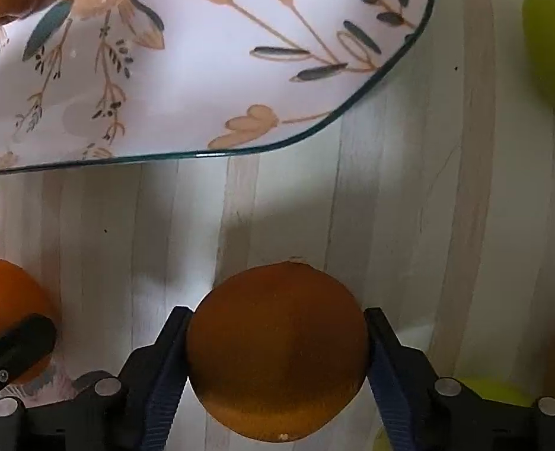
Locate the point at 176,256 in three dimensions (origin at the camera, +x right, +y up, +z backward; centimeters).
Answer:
(-3.9, -1.2, -13.9)

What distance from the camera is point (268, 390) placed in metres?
0.09

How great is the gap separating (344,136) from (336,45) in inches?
1.26

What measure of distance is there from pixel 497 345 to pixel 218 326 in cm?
10.5

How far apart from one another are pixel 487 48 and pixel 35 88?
0.20 meters

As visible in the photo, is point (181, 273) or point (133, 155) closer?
point (133, 155)

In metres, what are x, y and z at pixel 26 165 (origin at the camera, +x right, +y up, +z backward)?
(-0.100, 0.023, -0.120)

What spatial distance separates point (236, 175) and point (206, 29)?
5.8 cm

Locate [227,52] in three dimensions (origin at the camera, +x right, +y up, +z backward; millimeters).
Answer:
(-18, 62, -122)

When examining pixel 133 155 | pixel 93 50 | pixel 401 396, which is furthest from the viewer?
pixel 93 50

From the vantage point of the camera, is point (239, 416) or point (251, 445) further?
point (251, 445)

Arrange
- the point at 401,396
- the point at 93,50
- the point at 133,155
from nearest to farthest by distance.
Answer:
the point at 401,396 → the point at 133,155 → the point at 93,50

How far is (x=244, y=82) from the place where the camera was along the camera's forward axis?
0.391 feet

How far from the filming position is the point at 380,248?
125 millimetres

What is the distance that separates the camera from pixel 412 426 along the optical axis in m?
0.07

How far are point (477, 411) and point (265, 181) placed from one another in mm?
99

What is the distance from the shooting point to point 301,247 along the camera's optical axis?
0.13 meters

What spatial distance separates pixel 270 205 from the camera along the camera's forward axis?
0.13 meters

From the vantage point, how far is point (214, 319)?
0.10 meters

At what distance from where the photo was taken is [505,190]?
4.50 inches

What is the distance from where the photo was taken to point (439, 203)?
12.0 centimetres

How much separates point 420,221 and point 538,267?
5.3 cm

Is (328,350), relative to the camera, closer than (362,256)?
Yes
